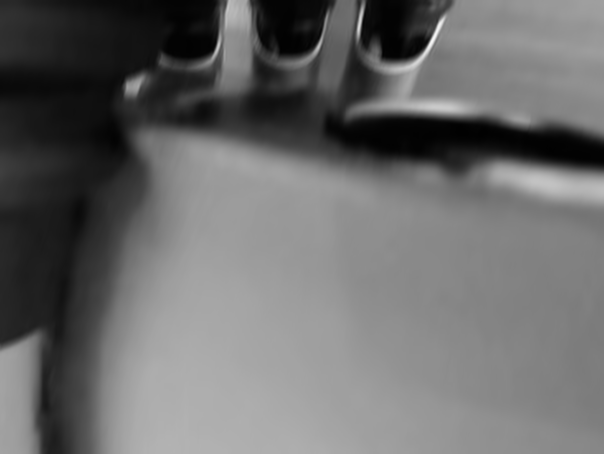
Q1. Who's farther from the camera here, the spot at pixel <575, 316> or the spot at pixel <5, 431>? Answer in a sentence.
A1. In this photo, of the spot at pixel <575, 316> and the spot at pixel <5, 431>, the more distant one is the spot at pixel <5, 431>.

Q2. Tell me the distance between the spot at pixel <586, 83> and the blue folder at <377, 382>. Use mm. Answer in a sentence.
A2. A string stretched from the spot at pixel <586, 83> to the blue folder at <377, 382> would measure 90 millimetres.

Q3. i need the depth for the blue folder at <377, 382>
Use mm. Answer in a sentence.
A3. The depth at the blue folder at <377, 382> is 67 millimetres.

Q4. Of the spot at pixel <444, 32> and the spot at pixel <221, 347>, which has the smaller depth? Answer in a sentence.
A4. Of the spot at pixel <221, 347> and the spot at pixel <444, 32>, the one nearer the lens is the spot at pixel <221, 347>.

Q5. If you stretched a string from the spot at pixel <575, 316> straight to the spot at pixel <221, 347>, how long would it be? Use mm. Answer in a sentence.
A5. The vector from the spot at pixel <575, 316> to the spot at pixel <221, 347> has a length of 42 millimetres.

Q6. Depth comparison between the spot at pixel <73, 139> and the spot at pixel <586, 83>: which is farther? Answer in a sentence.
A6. Checking the spot at pixel <73, 139> against the spot at pixel <586, 83>, the farther from the camera turns out to be the spot at pixel <586, 83>.

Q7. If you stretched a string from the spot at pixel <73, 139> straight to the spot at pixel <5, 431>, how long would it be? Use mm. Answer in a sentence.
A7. The actual distance between the spot at pixel <73, 139> and the spot at pixel <5, 431> is close to 51 millimetres.

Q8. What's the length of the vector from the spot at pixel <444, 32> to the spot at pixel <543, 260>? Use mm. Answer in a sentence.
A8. The estimated distance from the spot at pixel <543, 260> to the spot at pixel <444, 32> is 103 millimetres.

